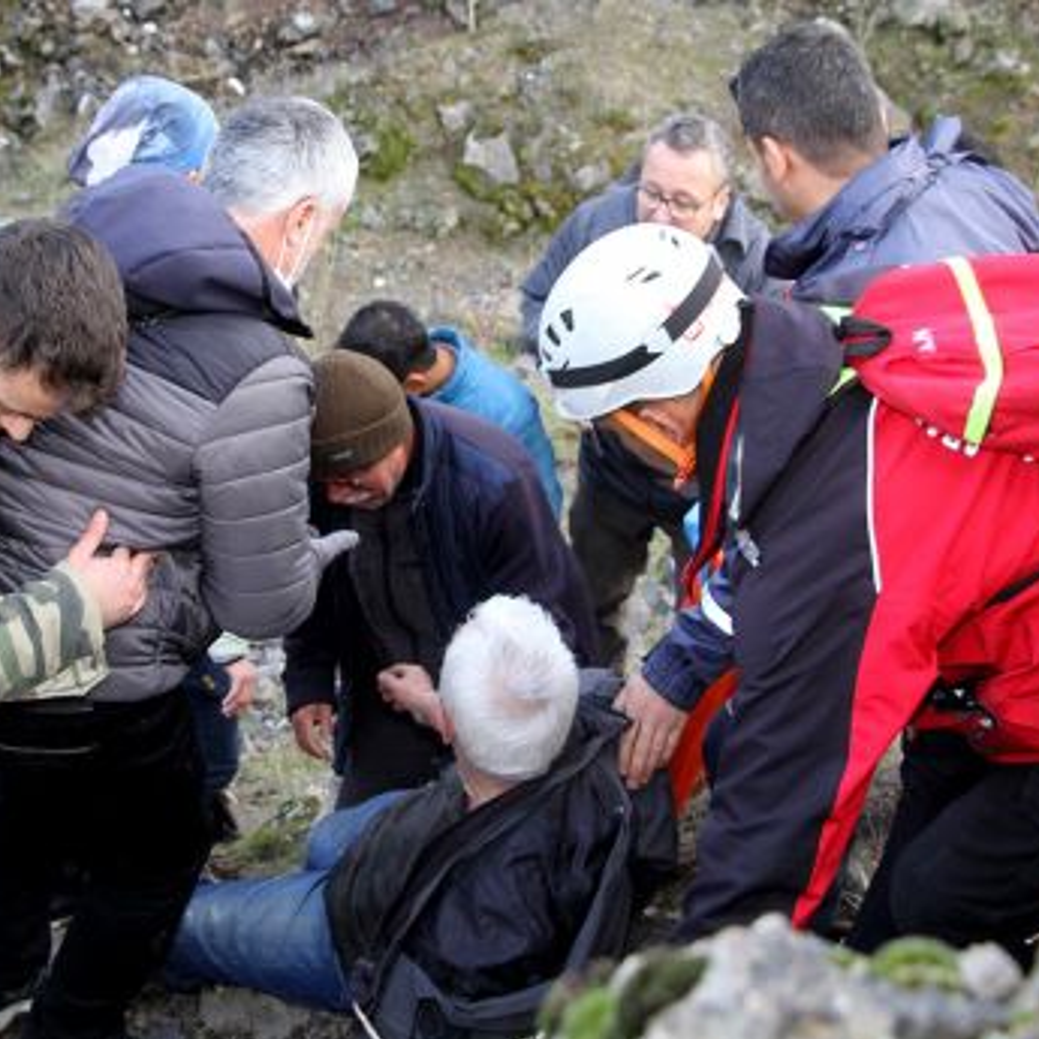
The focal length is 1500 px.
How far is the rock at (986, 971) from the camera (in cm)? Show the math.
Edge pixels: (960, 972), (1021, 973)
Real size ≈ 5.5 cm
Apparent size = √((1021 − 960)² + (973 − 972)²) = 61 px
Depth = focal length × real size ÷ apparent size = 1500 × 5.5 ÷ 61 = 135.2 cm
